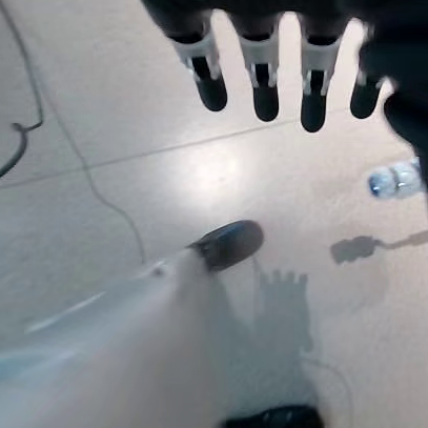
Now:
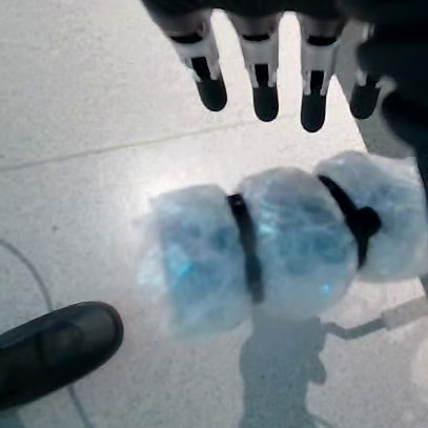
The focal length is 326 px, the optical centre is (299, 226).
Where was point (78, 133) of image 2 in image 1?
[233, 124]
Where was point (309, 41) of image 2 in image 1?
on the gripper
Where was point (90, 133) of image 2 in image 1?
[241, 124]
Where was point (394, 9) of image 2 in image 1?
on the gripper
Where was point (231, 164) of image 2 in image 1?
[328, 145]
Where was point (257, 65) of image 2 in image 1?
on the gripper
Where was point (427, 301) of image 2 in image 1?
out of view
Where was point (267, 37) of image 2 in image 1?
on the gripper
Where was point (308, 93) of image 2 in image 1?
on the gripper
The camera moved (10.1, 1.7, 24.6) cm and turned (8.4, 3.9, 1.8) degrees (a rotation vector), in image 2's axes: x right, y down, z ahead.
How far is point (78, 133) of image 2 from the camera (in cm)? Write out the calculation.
In image 1: (233, 124)
Lens distortion: small
Without the rotation = (233, 124) rotated by (-8.4, -3.9, -1.8) degrees = (210, 176)
Parallax in x = 210 - 78 = 132 px
Pixels from centre = 210 - 299 = -89 px
Depth = (focal length * move right - pixels from centre * move ahead) / parallax = (326 * 10.1 - (-89) * 24.6) / 132 = (3292.6 - (-2189.4)) / 132 = 5482 / 132 = 41.5 cm
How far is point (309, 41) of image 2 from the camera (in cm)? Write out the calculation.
In image 1: it moves with the camera, so can't triangulate
Estimated depth ≈ 13.8 cm
